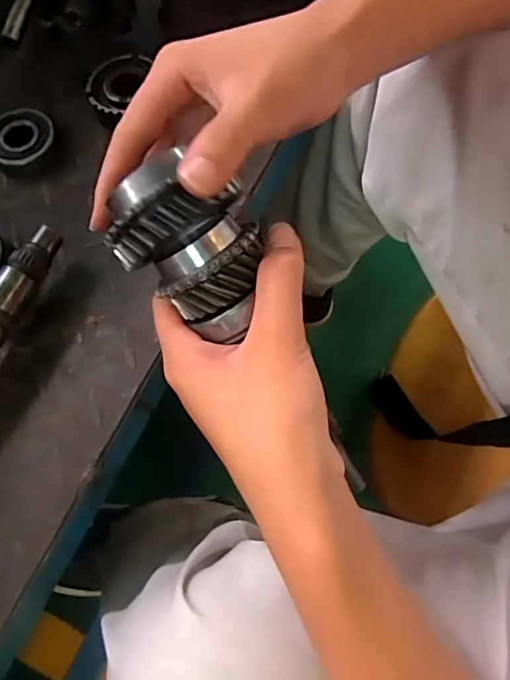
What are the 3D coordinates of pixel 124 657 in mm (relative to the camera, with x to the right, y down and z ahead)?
(-66, 160, 245)

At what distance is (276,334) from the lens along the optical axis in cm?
20.4

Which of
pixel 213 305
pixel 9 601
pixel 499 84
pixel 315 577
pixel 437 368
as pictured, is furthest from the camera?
pixel 437 368

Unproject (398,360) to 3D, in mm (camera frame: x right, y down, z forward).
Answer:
(168, 27, 611)

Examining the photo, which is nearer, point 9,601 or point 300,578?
point 300,578

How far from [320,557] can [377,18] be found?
0.783ft

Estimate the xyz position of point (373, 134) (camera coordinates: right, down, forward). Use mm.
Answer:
(84, -147, 380)

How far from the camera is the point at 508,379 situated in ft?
1.302

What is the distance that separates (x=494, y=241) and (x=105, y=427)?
29.1cm

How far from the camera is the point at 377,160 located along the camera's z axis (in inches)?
15.23

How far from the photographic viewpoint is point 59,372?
303 millimetres

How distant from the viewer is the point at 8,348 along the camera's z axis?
12.18 inches

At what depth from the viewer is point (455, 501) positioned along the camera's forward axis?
0.538 meters

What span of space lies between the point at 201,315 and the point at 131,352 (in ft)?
0.307

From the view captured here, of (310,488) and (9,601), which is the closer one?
(310,488)

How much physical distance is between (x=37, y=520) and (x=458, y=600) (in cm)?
24.1

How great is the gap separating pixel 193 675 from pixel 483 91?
1.191 ft

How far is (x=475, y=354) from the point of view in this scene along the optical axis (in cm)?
41.2

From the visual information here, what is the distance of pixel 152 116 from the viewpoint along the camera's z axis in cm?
23.9

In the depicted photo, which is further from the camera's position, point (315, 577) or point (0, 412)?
point (0, 412)

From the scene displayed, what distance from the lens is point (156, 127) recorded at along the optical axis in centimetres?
24.2

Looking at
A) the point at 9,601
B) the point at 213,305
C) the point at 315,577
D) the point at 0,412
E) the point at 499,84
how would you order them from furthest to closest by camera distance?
the point at 499,84
the point at 0,412
the point at 9,601
the point at 213,305
the point at 315,577

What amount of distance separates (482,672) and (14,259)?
33.8cm
